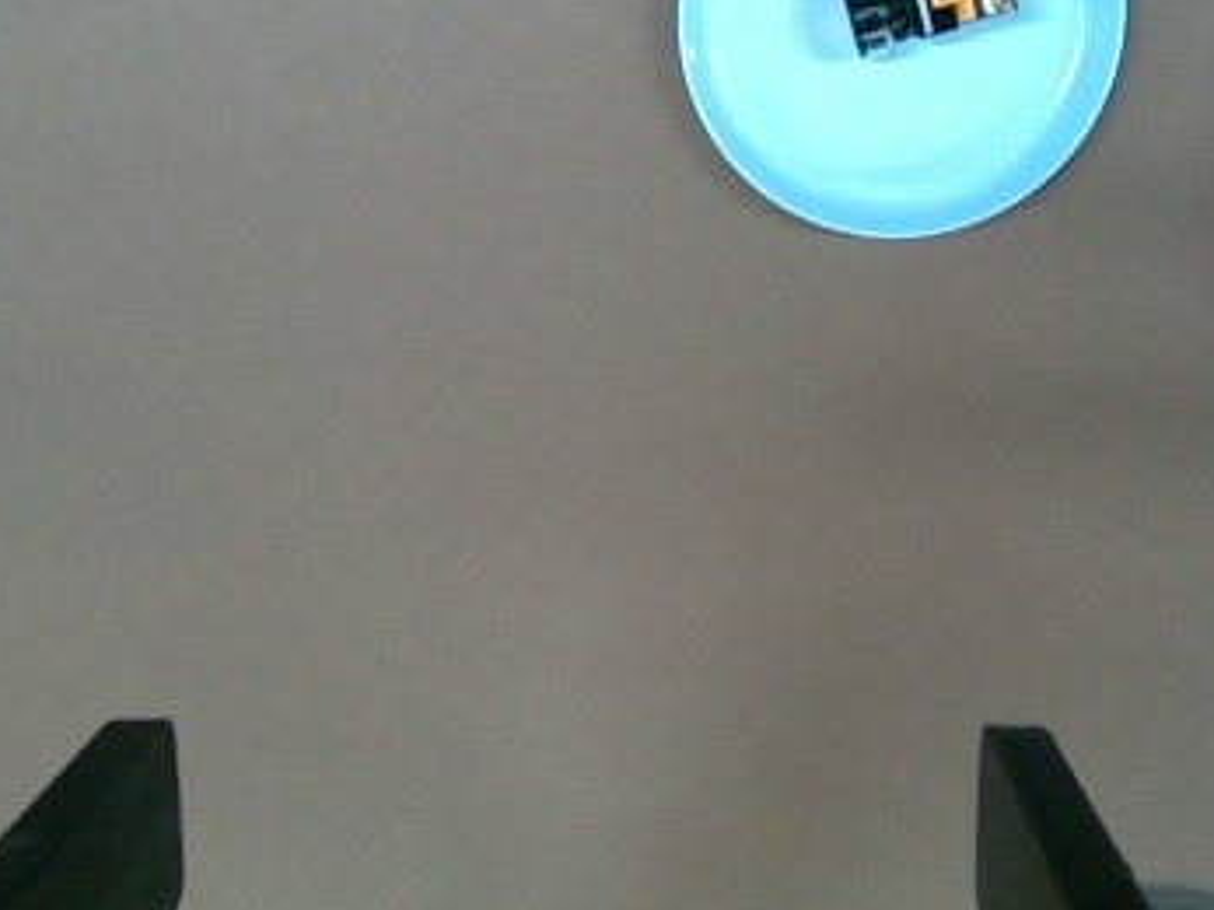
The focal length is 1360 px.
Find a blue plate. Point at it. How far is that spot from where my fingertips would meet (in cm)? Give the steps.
Where the fingertips would meet: at (580, 801), depth ~ 16.4 cm
Blue plate: at (921, 141), depth ~ 58.7 cm
Forward = object depth - fingertip depth = 58.7 - 16.4 = 42.3 cm
Right of the fingertips ~ 12.1 cm
Down from the fingertips ~ -12.6 cm
Total distance = sqrt(forward**2 + right**2 + down**2) = sqrt(42.3**2 + 12.1**2 + (-12.6)**2) = 45.8 cm
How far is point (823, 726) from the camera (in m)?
0.66
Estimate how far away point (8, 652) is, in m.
0.68
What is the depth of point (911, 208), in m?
0.59
